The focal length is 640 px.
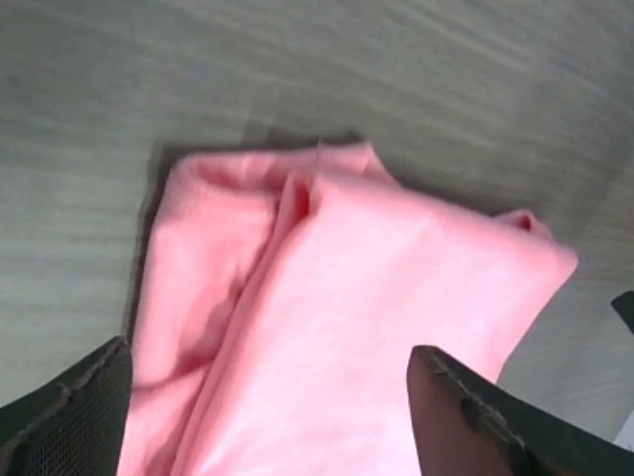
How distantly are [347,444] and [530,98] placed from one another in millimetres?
177

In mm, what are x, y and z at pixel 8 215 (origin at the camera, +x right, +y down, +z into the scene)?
(-82, -6, 167)

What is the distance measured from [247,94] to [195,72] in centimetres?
2.0

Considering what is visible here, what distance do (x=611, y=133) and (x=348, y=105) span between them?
20.8 centimetres

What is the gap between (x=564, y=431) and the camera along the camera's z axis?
3.58 inches

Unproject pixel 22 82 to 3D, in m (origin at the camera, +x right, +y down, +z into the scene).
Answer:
(-0.072, -0.038, 0.155)

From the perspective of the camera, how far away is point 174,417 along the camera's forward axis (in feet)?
0.726

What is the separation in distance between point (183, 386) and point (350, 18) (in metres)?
0.134

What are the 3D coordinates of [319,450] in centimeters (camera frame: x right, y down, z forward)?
(0.1, 9.1, 27.1)

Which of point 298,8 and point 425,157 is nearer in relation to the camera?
point 298,8

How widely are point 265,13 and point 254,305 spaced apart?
89 millimetres

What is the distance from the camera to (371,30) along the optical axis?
0.220 meters

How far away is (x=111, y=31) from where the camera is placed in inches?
6.44

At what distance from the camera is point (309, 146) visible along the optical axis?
0.225m

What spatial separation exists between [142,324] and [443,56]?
14.9 cm

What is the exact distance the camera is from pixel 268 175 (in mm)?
208

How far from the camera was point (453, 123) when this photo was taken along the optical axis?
27.1 centimetres

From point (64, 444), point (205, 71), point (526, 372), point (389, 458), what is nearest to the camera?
point (64, 444)

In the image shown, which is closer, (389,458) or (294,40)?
(294,40)

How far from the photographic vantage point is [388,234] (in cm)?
23.5

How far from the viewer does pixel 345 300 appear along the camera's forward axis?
23.9 cm

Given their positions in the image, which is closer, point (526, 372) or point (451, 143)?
point (451, 143)

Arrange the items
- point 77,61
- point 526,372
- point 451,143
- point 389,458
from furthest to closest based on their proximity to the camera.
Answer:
point 526,372 > point 389,458 > point 451,143 > point 77,61
